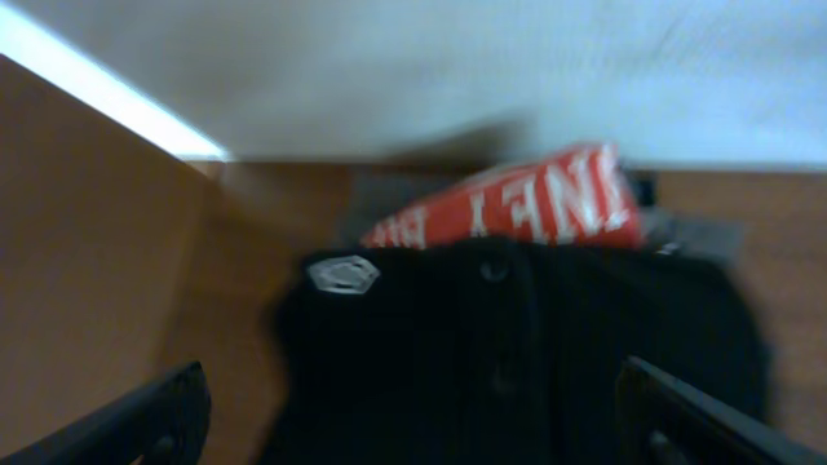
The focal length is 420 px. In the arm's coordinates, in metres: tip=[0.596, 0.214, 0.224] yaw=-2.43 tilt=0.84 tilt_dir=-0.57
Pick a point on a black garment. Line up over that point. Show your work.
Black garment: pixel (455, 366)
Spot straight below the gripper: (468, 381)
Gap right in the picture ~ -0.005 m
Gap up in the picture ~ 0.005 m
Picture right, in the arm's axes = (cos(yaw), sin(yaw)) = (cos(-2.43), sin(-2.43)) = (-0.757, -0.653)
Picture up, in the arm's axes = (-sin(yaw), cos(yaw)) = (0.653, -0.757)
Move = gap right * picture right + gap up * picture up = -0.005 * (-0.757, -0.653) + 0.005 * (0.653, -0.757) = (0.007, -0.001) m
New position = tip + move = (0.596, 0.214) + (0.007, -0.001) = (0.603, 0.213) m
Length of the move = sqrt(0.007**2 + (-0.001)**2) = 0.007 m
Already lined up (within 0.02 m)? 0.007 < 0.02, so yes
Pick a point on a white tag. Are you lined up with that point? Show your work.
White tag: pixel (343, 275)
Spot straight below the gripper: (468, 381)
Gap right in the picture ~ -0.056 m
Gap up in the picture ~ 0.044 m
Picture right, in the arm's axes = (cos(yaw), sin(yaw)) = (cos(-2.43), sin(-2.43)) = (-0.757, -0.653)
Picture up, in the arm's axes = (-sin(yaw), cos(yaw)) = (0.653, -0.757)
Move = gap right * picture right + gap up * picture up = -0.056 * (-0.757, -0.653) + 0.044 * (0.653, -0.757) = (0.071, 0.003) m
New position = tip + move = (0.596, 0.214) + (0.071, 0.003) = (0.667, 0.217) m
Length of the move = sqrt(0.071**2 + 0.003**2) = 0.071 m
Lined up (within 0.02 m)? 0.071 >= 0.02, so no
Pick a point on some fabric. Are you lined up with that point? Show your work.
Fabric: pixel (558, 200)
Spot straight below the gripper: (468, 381)
Gap right in the picture ~ 0.042 m
Gap up in the picture ~ 0.085 m
Picture right, in the arm's axes = (cos(yaw), sin(yaw)) = (cos(-2.43), sin(-2.43)) = (-0.757, -0.653)
Picture up, in the arm's axes = (-sin(yaw), cos(yaw)) = (0.653, -0.757)
Move = gap right * picture right + gap up * picture up = 0.042 * (-0.757, -0.653) + 0.085 * (0.653, -0.757) = (0.024, -0.092) m
New position = tip + move = (0.596, 0.214) + (0.024, -0.092) = (0.620, 0.122) m
Length of the move = sqrt(0.024**2 + (-0.092)**2) = 0.095 m
Lined up (within 0.02 m)? 0.095 >= 0.02, so no
